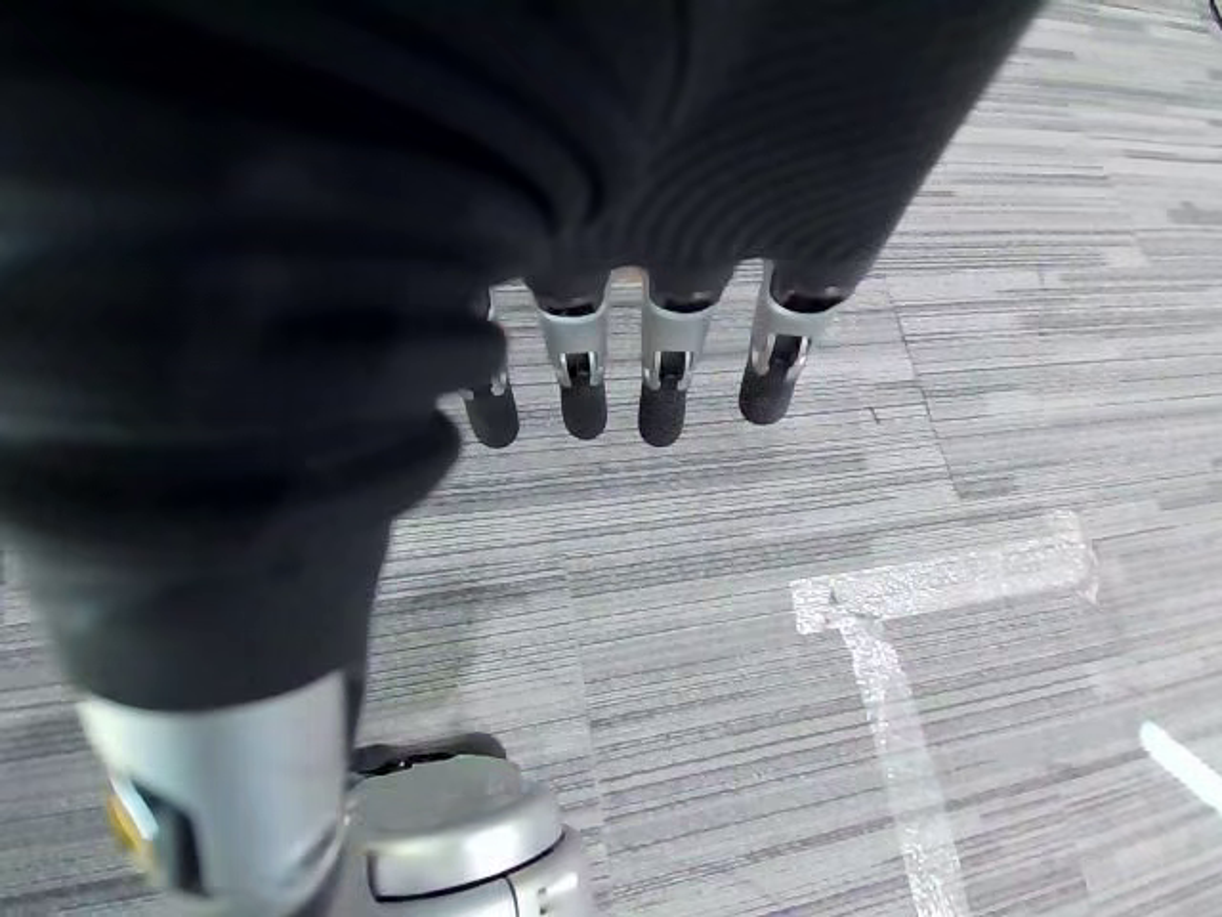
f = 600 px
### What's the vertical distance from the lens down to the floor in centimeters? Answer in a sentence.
The camera is at 58.8 centimeters.

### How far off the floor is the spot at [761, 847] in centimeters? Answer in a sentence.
Its height is 0.0 centimeters.

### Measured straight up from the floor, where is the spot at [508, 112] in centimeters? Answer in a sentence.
Its height is 54.6 centimeters.

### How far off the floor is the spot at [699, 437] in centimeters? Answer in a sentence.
Its height is 0.0 centimeters.

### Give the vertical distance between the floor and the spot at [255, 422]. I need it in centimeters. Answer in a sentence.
It's 53.0 centimeters up.

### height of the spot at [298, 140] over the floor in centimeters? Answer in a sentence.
Its height is 54.7 centimeters.

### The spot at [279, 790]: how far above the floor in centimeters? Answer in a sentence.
Its height is 43.4 centimeters.

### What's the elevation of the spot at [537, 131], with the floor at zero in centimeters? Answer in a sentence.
Its height is 54.4 centimeters.

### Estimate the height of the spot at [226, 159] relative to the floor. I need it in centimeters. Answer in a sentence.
It's 54.7 centimeters up.

